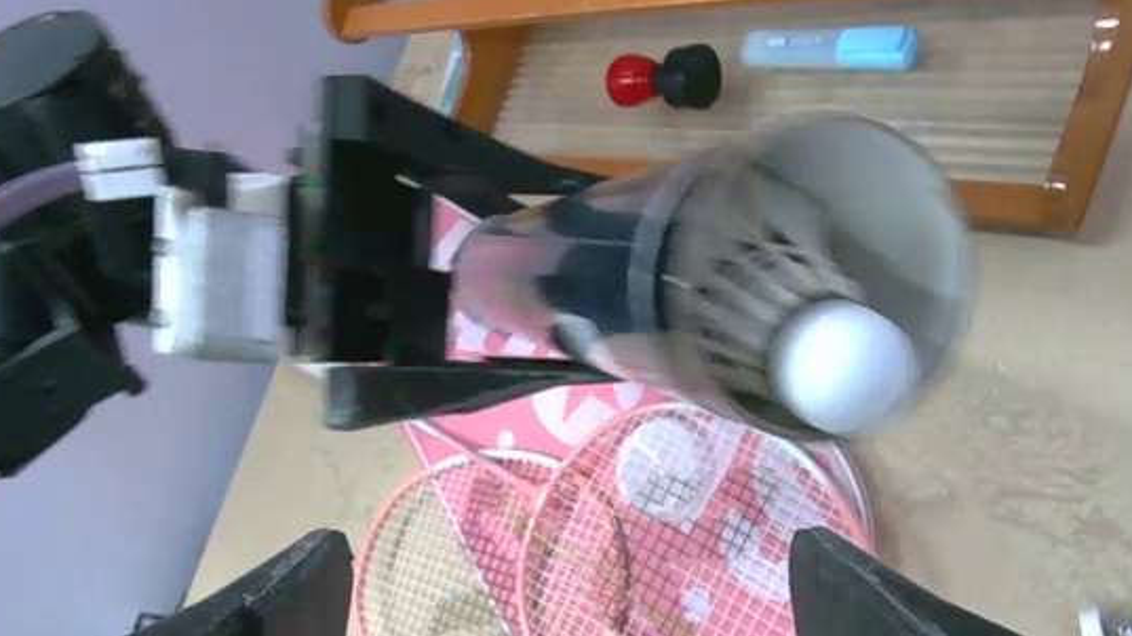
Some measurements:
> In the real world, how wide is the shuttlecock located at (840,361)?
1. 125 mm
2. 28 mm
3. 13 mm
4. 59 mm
2
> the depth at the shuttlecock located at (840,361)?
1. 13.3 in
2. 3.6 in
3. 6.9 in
3
